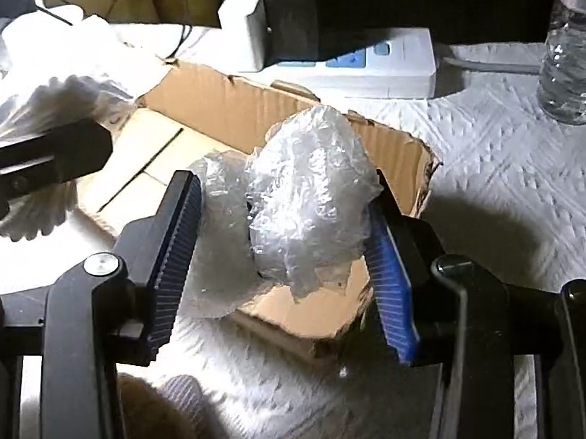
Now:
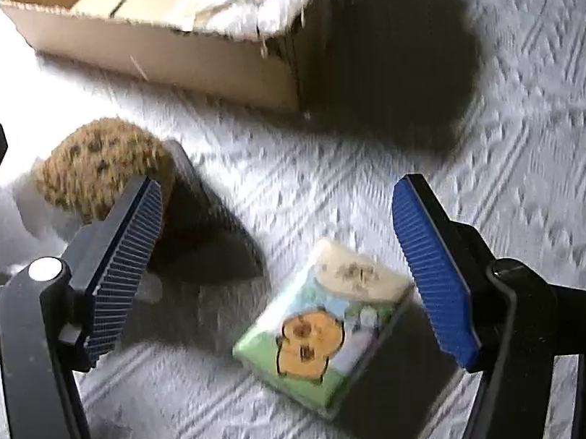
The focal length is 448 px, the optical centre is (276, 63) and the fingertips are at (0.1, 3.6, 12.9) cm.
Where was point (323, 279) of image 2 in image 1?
out of view
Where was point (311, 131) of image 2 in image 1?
[343, 392]
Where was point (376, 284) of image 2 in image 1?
out of view
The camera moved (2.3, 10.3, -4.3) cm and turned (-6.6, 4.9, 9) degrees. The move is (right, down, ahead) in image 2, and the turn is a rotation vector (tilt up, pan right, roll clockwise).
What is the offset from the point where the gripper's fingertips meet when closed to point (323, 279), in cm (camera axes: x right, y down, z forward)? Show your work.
In image 1: out of view, so can't triangulate
Estimated depth ≈ 16.2 cm
Right of the camera ≈ 1.9 cm
Down from the camera ≈ 8.6 cm
From the fingertips = (right, down, depth) - fingertips = (1.9, 8.6, 16.2) - (0.1, 3.6, 12.9) = (1.8, 5.0, 3.3) cm
If I closed now, would that point be between the fingertips? no
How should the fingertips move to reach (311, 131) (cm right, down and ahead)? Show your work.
In image 1: (343, 392)
Lens distortion: too large to triangulate
Estimated depth ≈ 24.8 cm
Right of the camera = (x - centre x) * depth / focal length = (311 - 276) * 24.8 / 448 = 1.9 cm
Down from the camera = (y - centre y) * depth / focal length = (131 - 63) * 24.8 / 448 = 3.8 cm
From the fingertips = (right, down, depth) - fingertips = (1.9, 3.8, 24.8) - (0.1, 3.6, 12.9) = (1.8, 0.2, 11.9) cm
If I closed now, would that point be between the fingertips? no
